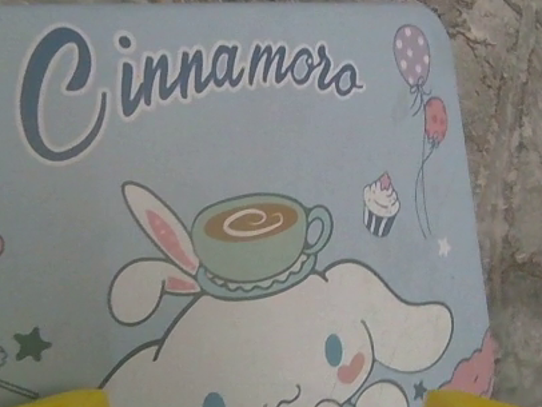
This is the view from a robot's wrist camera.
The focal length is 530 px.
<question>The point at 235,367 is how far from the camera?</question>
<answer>11 centimeters</answer>
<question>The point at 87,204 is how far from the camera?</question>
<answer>9 centimeters</answer>
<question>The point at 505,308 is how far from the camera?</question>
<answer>32 centimeters</answer>
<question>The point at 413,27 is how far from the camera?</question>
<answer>15 centimeters</answer>
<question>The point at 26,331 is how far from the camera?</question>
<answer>9 centimeters</answer>
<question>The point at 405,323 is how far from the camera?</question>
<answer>14 centimeters</answer>
